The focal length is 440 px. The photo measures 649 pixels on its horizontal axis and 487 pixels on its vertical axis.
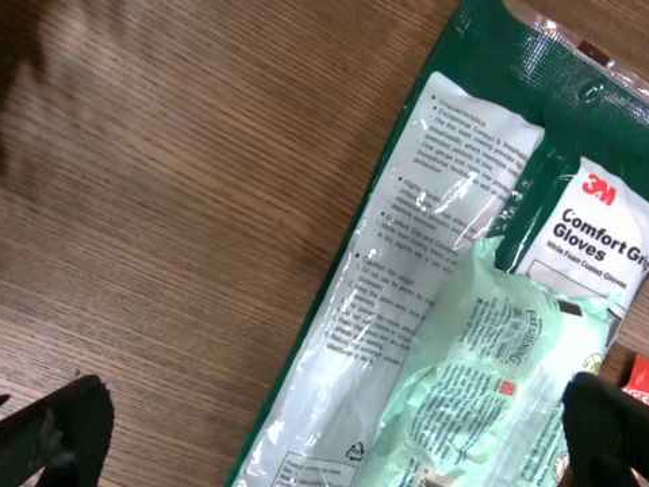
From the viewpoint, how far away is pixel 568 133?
18.0 centimetres

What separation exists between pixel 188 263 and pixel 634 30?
0.705 feet

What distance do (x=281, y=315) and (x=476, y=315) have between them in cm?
7.7

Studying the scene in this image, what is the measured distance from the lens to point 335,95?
0.176m

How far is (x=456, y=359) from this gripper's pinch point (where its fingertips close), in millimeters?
70

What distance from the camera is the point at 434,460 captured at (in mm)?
156

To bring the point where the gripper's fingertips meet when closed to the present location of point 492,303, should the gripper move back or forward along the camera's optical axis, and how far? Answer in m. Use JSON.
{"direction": "forward", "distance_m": 0.055}

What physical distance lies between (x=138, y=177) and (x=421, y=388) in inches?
5.23

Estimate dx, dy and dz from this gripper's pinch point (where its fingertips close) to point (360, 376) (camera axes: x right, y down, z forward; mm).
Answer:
(12, 22, 90)

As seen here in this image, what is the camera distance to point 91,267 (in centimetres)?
17.3

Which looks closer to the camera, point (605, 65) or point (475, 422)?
point (475, 422)

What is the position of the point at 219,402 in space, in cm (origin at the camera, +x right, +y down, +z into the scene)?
(-4.3, 6.6, 18.3)

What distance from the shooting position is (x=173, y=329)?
0.178 m

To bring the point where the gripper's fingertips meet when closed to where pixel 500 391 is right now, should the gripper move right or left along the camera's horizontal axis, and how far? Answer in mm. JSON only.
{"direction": "right", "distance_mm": 59}

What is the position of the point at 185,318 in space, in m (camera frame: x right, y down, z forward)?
(-0.055, 0.030, 0.178)

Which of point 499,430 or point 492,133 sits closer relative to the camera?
point 499,430

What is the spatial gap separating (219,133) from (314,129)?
3.7 cm

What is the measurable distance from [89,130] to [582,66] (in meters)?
0.202

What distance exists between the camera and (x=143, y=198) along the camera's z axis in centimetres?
17.2

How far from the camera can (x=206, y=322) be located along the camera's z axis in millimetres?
179

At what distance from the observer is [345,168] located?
0.586 feet

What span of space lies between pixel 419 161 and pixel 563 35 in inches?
3.30

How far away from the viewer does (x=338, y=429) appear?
18.7cm

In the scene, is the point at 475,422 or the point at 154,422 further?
the point at 154,422

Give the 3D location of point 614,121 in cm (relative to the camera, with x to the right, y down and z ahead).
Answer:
(12.6, -5.3, 18.5)
